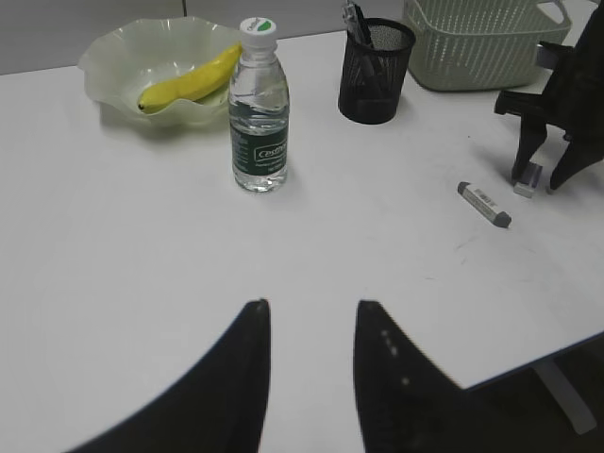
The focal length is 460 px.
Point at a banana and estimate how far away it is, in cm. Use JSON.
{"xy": [193, 85], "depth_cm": 56.5}
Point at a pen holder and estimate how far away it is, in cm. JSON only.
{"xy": [374, 70], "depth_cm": 53.7}
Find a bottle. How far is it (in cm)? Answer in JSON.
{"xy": [259, 93], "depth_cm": 41.4}
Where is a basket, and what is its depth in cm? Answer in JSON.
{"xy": [477, 44], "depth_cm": 58.4}
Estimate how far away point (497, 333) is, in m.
0.402
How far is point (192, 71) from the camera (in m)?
0.578
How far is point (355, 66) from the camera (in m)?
0.548
